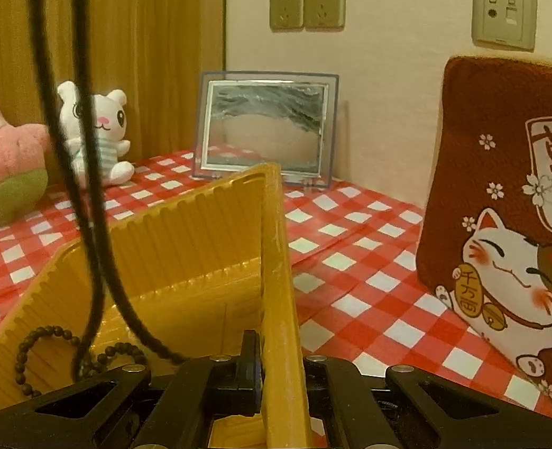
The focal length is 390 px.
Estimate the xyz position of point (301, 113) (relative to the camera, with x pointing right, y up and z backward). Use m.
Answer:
(0.038, 0.167, -0.579)

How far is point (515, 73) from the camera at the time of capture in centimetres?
23.5

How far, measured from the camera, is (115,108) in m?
0.596

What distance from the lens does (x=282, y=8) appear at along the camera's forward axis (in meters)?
0.638

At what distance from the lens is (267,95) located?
0.587 m

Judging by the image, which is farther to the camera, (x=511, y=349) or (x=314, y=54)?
(x=314, y=54)

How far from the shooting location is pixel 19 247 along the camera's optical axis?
1.378ft

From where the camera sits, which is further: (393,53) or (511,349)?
(393,53)

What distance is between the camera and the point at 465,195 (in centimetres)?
31.1

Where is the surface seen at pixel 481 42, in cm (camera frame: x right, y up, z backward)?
(26.0, 23.3, -41.3)

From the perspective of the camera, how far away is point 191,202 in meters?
0.283

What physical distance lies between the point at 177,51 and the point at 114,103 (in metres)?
0.194

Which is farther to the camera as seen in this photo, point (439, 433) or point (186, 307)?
point (186, 307)

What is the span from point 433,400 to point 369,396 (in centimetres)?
1.5

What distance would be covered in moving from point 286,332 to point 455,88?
279 mm

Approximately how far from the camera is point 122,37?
2.039 ft

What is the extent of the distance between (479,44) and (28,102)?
67.7cm

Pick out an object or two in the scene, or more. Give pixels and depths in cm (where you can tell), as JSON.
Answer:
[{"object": "white bunny plush", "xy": [103, 134]}, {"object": "yellow ribbed box", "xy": [182, 260], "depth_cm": 29.7}, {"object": "red-checked tablecloth", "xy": [351, 250], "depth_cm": 43.4}, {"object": "small framed mirror", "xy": [267, 128]}, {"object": "red lucky-cat cushion", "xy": [547, 229], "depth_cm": 23.5}]
